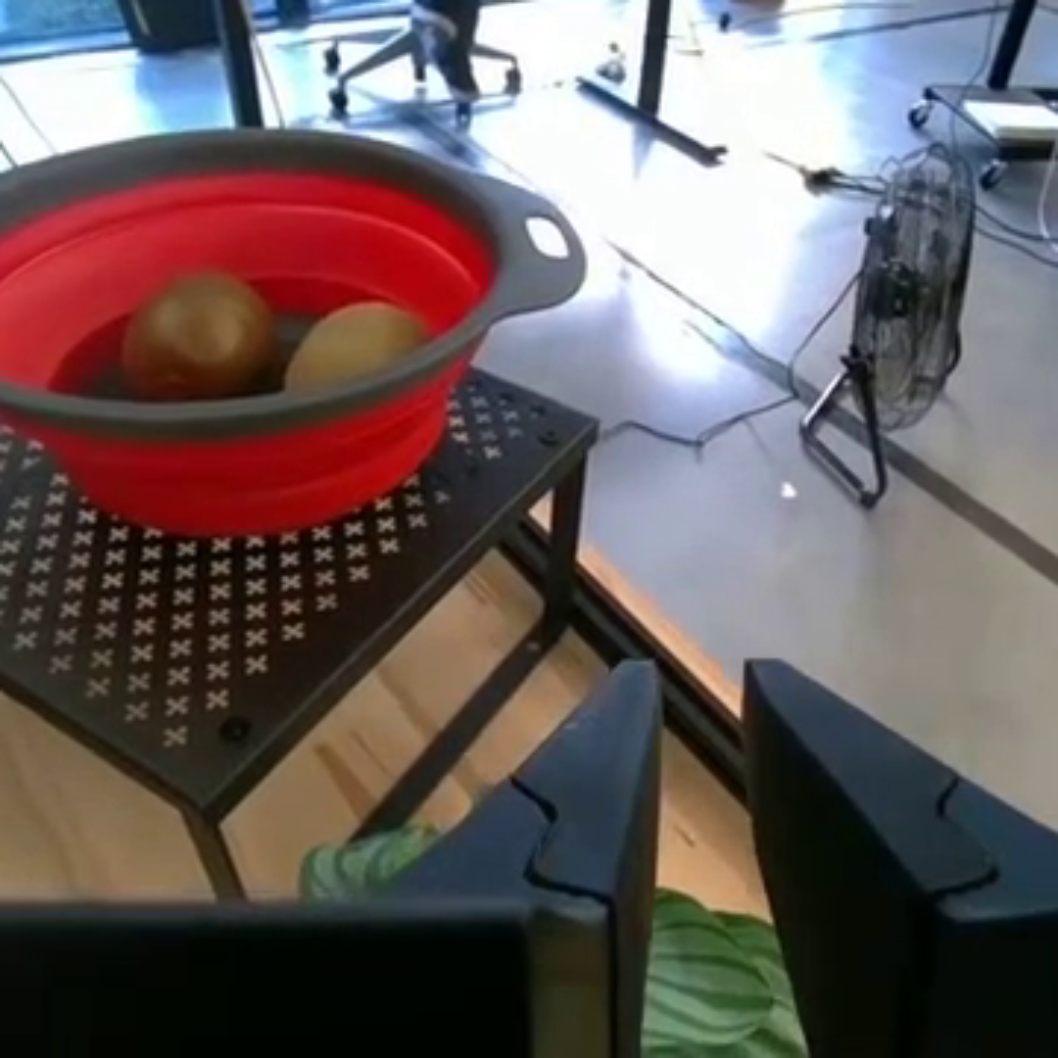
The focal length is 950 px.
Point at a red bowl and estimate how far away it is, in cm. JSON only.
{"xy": [22, 260], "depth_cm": 34.3}
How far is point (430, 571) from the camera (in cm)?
33.1
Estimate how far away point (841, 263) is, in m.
2.667
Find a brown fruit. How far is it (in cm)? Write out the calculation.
Location: (198, 339)
Opposite edges: (124, 336), (271, 336)
Span in pixels = 271 - 124 = 147 px
Physical span ≈ 5.2 cm
Depth = focal length * physical span / span in pixels = 950 * 5.2 / 147 = 33.6 cm
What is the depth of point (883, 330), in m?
1.850
